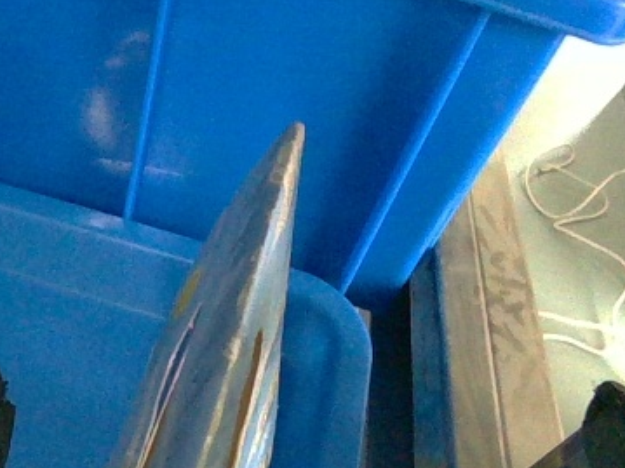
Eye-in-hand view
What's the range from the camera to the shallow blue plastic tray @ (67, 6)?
23.8 centimetres

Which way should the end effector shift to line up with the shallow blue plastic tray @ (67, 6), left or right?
left

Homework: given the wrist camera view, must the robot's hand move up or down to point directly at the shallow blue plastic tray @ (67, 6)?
up

